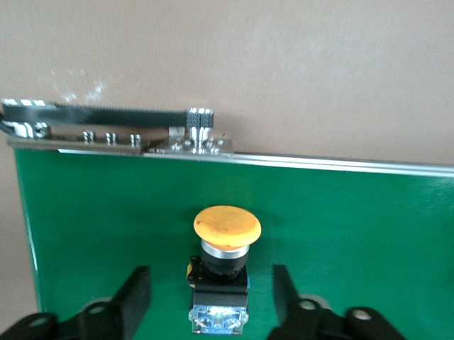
What's the orange-yellow button's width in mm? Roughly is fine.
39 mm
At what distance from the camera does the orange-yellow button appear in mm? Roughly is fine.
161 mm
